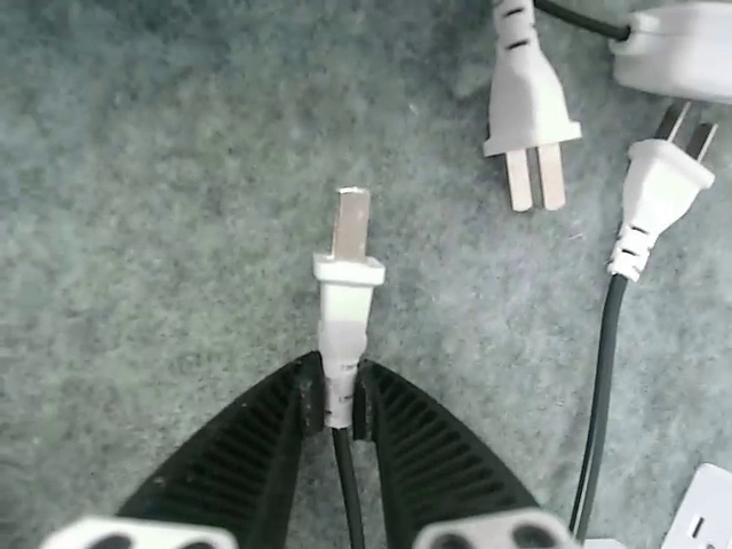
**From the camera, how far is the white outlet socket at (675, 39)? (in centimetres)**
Roughly 12.6 centimetres.

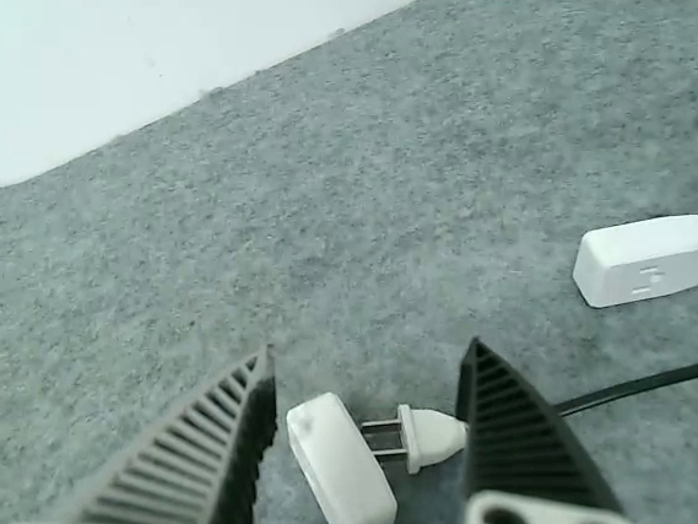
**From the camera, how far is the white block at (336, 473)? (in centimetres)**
Roughly 18.7 centimetres.

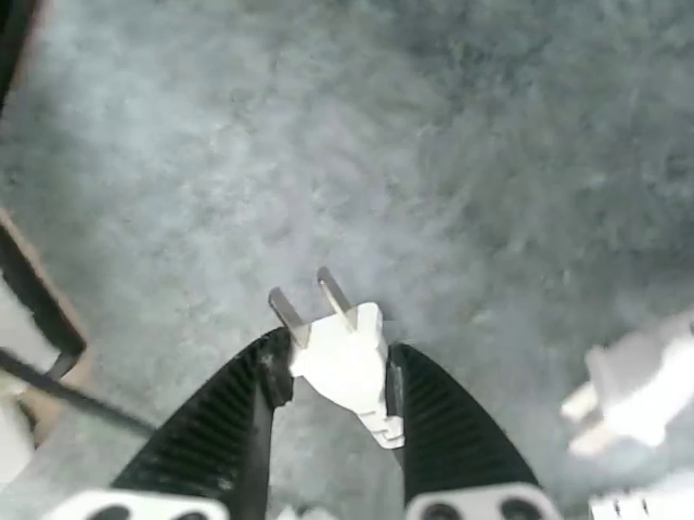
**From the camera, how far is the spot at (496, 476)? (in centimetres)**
Roughly 7.9 centimetres.

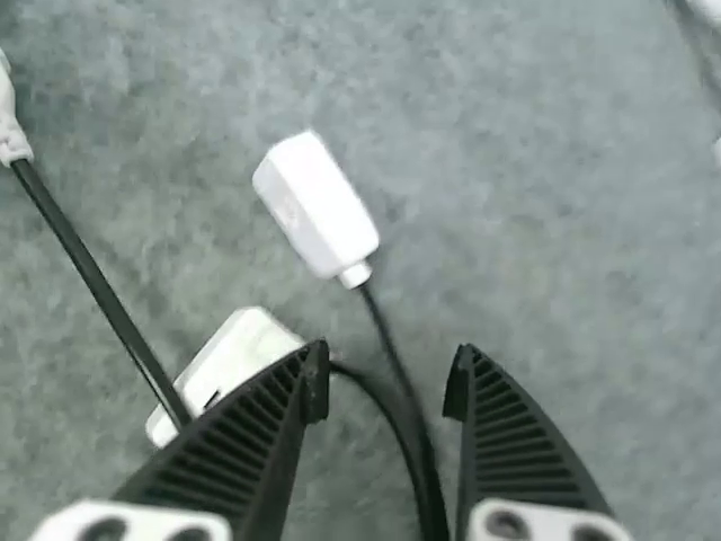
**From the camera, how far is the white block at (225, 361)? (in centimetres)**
Roughly 15.5 centimetres.

